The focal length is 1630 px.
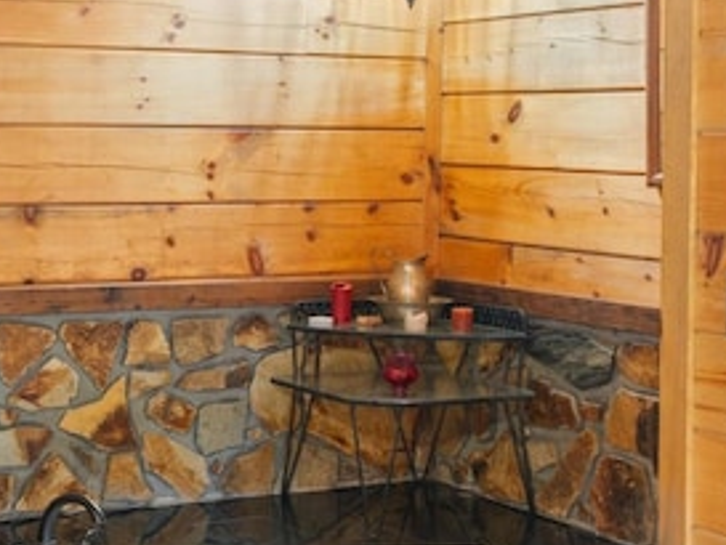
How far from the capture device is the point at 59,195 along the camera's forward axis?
536 centimetres

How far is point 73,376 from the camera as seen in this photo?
5.42 meters

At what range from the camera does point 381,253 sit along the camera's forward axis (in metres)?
6.02

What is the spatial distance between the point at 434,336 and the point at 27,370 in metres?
1.35

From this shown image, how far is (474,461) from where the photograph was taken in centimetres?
588

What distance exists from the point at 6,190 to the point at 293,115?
1.11m

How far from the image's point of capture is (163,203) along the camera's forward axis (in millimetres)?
5558

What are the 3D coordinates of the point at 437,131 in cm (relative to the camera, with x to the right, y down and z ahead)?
(27, -52, 607)

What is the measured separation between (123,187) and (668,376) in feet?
10.6

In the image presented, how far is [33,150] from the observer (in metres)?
5.30

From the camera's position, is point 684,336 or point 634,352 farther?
point 634,352

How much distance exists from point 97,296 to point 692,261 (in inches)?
128

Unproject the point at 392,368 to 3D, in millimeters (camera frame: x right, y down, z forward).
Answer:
(95, 317, 5410)

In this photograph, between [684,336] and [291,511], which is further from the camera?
[291,511]

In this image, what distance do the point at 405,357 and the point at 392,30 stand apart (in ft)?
4.18

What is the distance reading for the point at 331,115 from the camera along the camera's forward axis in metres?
5.88

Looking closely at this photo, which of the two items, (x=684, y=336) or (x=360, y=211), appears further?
(x=360, y=211)

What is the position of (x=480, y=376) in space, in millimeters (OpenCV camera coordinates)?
(407, 364, 5773)

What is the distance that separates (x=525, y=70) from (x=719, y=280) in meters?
3.25

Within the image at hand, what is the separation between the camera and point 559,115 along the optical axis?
5474mm
